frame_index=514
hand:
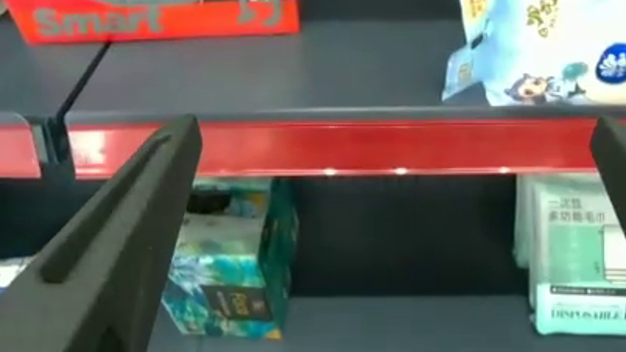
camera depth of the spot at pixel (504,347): 637 millimetres
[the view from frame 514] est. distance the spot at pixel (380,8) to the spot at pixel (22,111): 298 millimetres
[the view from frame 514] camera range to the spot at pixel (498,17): 311 millimetres
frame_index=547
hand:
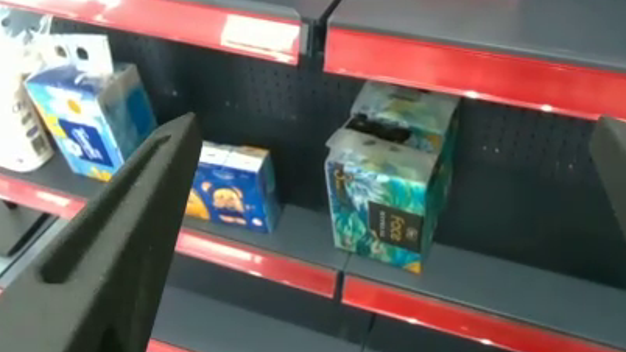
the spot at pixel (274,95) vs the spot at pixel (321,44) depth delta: 403 millimetres
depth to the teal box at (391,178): 592 millimetres
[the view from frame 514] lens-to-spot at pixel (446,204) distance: 761 millimetres
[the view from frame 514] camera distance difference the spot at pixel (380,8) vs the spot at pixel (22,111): 79 millimetres
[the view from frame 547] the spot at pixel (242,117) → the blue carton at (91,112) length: 257 millimetres
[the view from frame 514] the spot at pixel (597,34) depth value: 296 millimetres
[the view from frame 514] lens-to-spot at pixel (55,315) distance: 79 millimetres
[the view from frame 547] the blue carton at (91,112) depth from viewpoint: 725 millimetres
